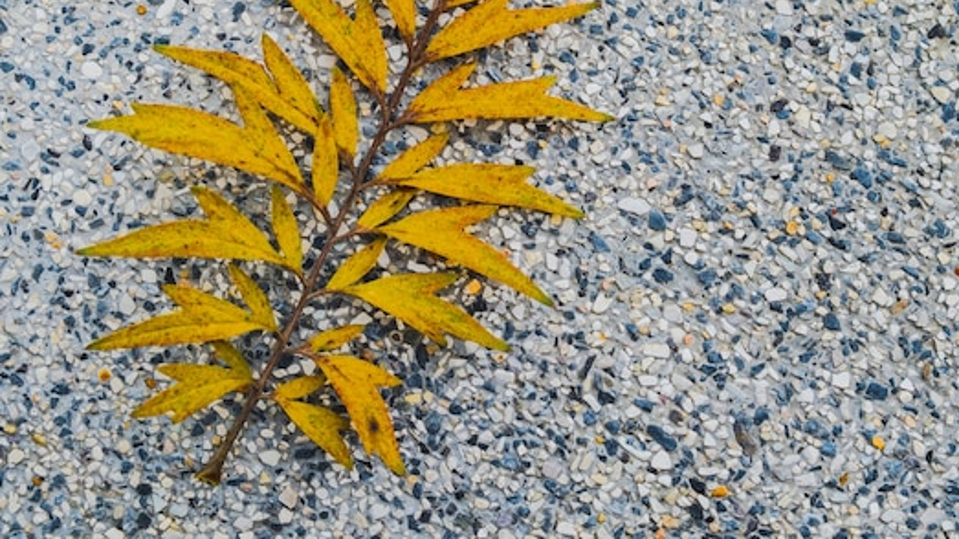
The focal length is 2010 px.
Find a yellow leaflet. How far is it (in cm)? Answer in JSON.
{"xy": [208, 140], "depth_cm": 65.4}
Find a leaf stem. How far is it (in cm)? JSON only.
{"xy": [336, 224], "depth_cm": 66.6}
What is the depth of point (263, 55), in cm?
68.5
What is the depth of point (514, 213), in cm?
68.3
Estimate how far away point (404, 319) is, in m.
0.66
